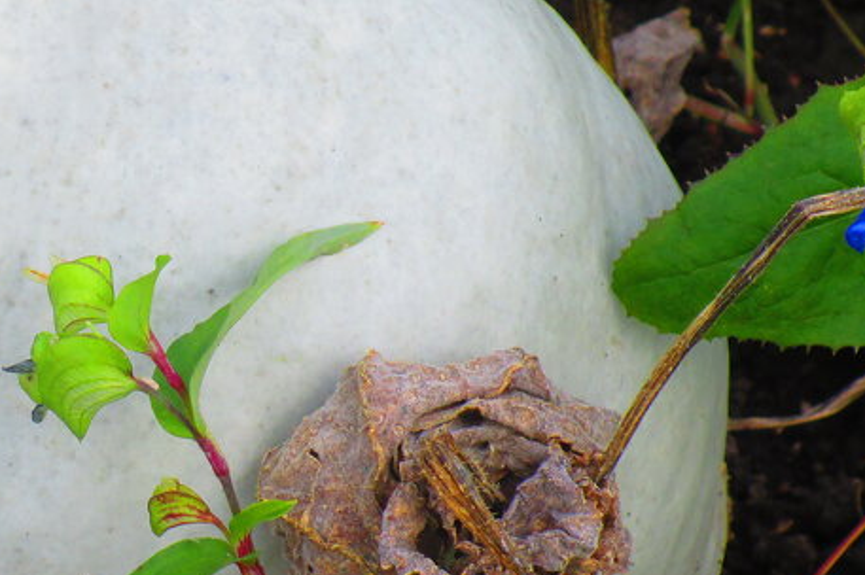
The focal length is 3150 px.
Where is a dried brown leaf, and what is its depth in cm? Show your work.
Location: (407, 521)
Opposite edges: (290, 564), (614, 424)
Apparent size = sqrt((614 - 290)^2 + (564 - 424)^2) = 353 px
Physical size ≈ 7.2 cm
Depth = focal length * physical size / apparent size = 3150 * 7.2 / 353 = 64.2 cm
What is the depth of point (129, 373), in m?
0.603
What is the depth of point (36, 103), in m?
0.643
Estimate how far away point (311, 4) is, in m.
0.663
